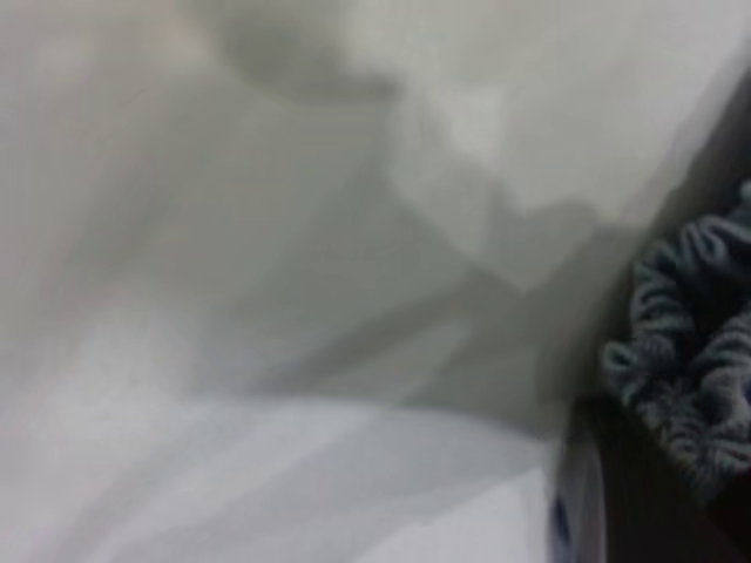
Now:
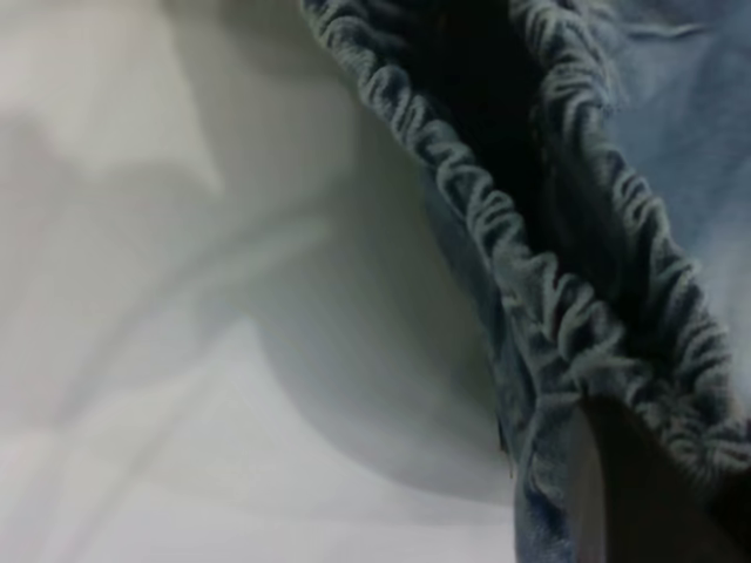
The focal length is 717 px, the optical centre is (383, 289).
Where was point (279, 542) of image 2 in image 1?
out of view
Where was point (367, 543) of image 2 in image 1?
out of view
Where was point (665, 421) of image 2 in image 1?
on the gripper
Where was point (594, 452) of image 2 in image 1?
on the gripper
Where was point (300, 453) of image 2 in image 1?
out of view
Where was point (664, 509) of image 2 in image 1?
on the gripper
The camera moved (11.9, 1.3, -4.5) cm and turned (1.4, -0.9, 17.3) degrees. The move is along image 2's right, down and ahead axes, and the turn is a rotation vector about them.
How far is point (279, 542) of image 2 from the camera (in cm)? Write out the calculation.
Same point in image 1: out of view, so can't triangulate
Estimated depth ~ 26.7 cm
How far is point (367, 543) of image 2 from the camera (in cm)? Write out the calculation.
Same point in image 1: out of view, so can't triangulate
Estimated depth ~ 29.7 cm
